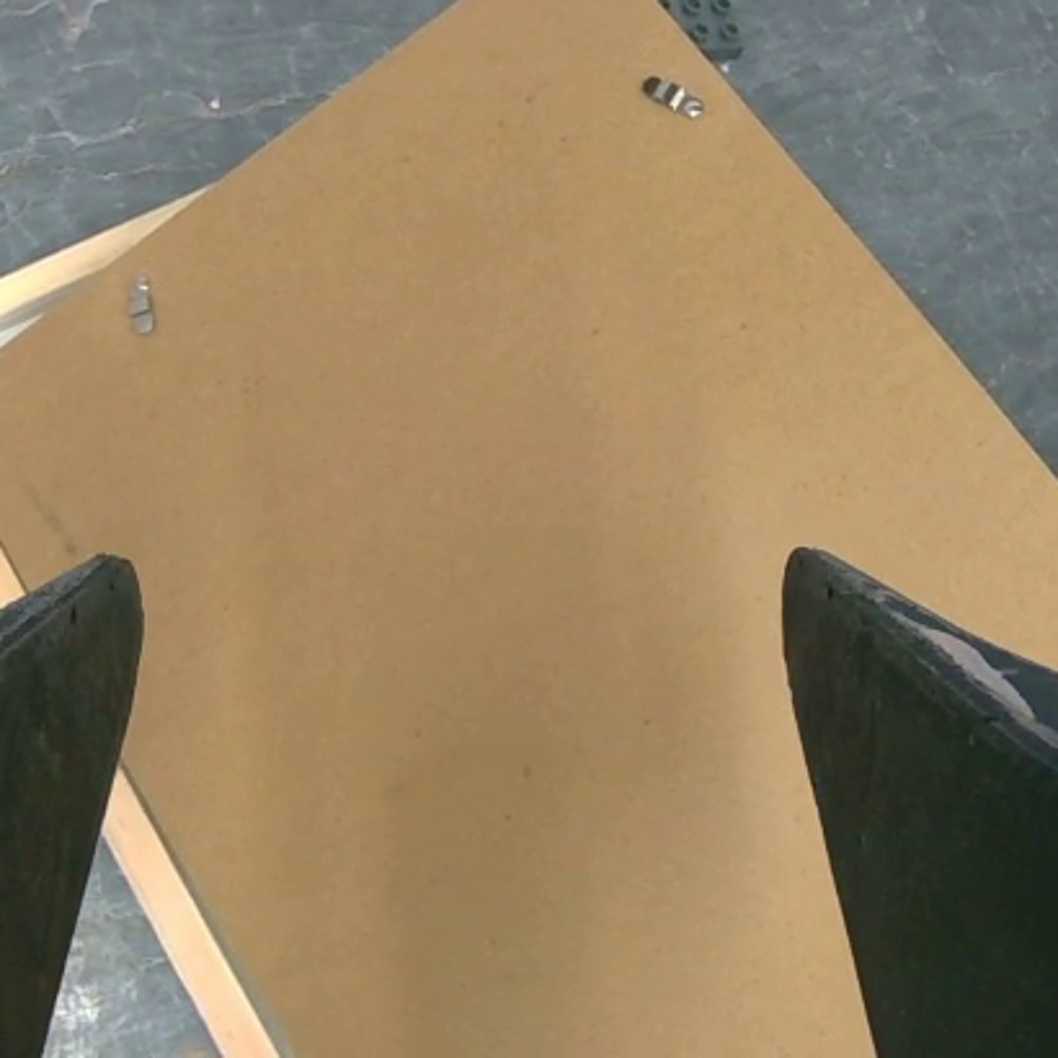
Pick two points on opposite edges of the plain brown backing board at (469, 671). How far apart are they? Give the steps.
True size ≈ 30.0 cm
Edges: (194, 888), (920, 317)
Size in pixels = sqrt((920 - 194)^2 + (888 - 317)^2) = 924 px
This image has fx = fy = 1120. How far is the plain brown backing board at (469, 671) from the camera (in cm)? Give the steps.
Depth = focal length * true size / size in pixels = 1120 * 30.0 / 924 = 36.4 cm
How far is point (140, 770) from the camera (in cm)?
37.8
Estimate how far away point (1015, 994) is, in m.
0.086
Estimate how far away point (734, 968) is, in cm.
34.0
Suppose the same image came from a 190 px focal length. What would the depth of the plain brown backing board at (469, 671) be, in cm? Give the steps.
Depth = focal length * true size / size in pixels = 190 * 30.0 / 924 = 6.2 cm
